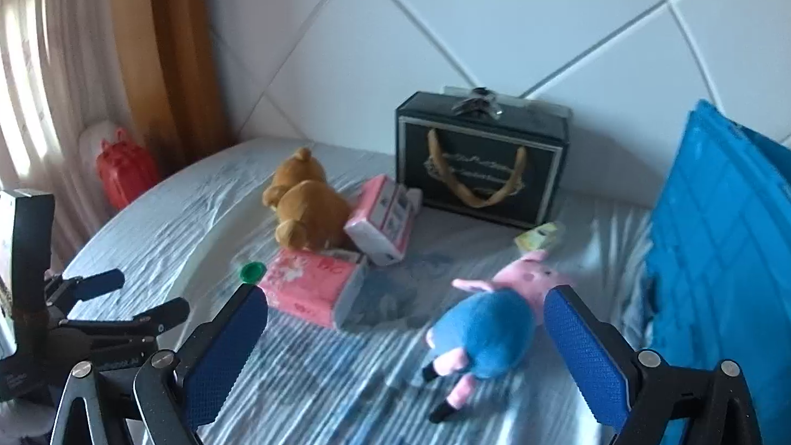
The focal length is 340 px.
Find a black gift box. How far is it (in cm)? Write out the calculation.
Position in the image: (483, 154)
Edges: (397, 134), (561, 171)
Size in the image = √((561 − 397)² + (171 − 134)²) = 168 px
Actual size ≈ 26.4 cm
Distance from the camera = focal length × actual size / size in the image = 340 × 26.4 / 168 = 53.4 cm
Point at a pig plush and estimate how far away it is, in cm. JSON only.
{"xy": [480, 339], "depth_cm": 30.0}
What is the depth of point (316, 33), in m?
0.649
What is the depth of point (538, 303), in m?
0.338
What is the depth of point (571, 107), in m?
0.559
